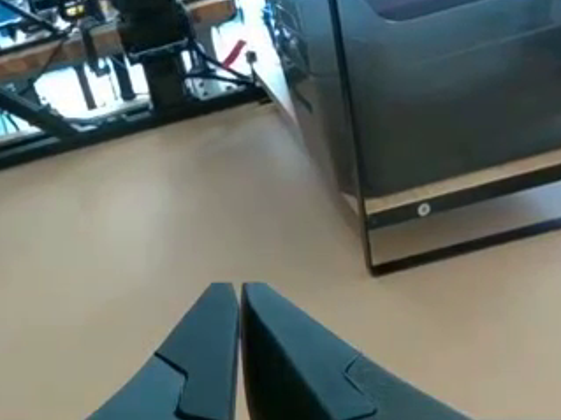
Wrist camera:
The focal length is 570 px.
Input: How far would I have to move to get from the spot at 429,266 to the spot at 271,167 in a straight line?
[A] 44.2 centimetres
[B] 92.7 centimetres
[C] 21.1 centimetres
[D] 10.0 centimetres
Output: [C]
Input: How far would I have to move to get from the spot at 473,72 to the spot at 322,347 in a straight line?
[A] 16.8 centimetres
[B] 29.2 centimetres
Output: [B]
Input: How far would I have to move to get from the spot at 389,34 to the spot at 489,155 in a straight line?
[A] 31.3 centimetres
[B] 10.0 centimetres
[C] 17.7 centimetres
[D] 55.3 centimetres
Output: [B]
Input: The spot at 271,167 is how far from the camera?
[A] 15.9 centimetres
[B] 99.6 centimetres
[C] 29.4 centimetres
[D] 54.1 centimetres
Output: [D]
Input: what is distance of the spot at 322,347 to the camera
[A] 8.0 centimetres
[B] 15.2 centimetres
[C] 4.3 centimetres
Output: [A]
Input: What's farther from the viewpoint: the spot at 429,266 or the spot at 389,34?
[A] the spot at 429,266
[B] the spot at 389,34
Output: [A]
Input: I need to know: is the spot at 489,155 over 20 centimetres from the camera?
[A] No
[B] Yes
Output: [B]
Input: What distance separates the spot at 473,72 from the camera?
[A] 71.2 centimetres
[B] 16.0 centimetres
[C] 33.8 centimetres
[D] 7.6 centimetres
Output: [C]
